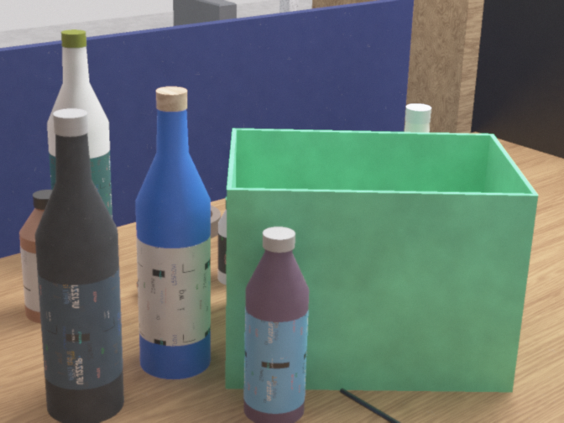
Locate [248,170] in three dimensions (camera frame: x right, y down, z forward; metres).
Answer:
(-0.038, -0.047, 1.144)

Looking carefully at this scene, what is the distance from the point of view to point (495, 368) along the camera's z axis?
1022 millimetres

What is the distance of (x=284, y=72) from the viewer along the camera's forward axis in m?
1.811

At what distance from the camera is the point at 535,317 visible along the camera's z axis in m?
1.192

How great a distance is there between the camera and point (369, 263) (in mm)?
975

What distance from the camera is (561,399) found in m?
1.023

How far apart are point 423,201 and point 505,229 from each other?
3.45 inches

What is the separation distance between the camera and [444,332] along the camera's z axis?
100.5cm

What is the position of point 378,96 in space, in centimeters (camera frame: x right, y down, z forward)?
(19.6, -23.2, 199.9)

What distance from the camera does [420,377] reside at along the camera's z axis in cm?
102.4

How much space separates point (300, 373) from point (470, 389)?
7.74 inches

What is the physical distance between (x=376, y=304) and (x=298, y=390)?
0.117m

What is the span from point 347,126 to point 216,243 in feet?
2.185

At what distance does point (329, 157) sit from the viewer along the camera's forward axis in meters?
1.140

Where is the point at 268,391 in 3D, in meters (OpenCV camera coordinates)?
(-0.013, 0.173, 0.948)

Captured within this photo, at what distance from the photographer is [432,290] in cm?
98.7

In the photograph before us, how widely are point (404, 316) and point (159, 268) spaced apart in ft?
0.825

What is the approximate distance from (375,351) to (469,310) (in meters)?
0.104
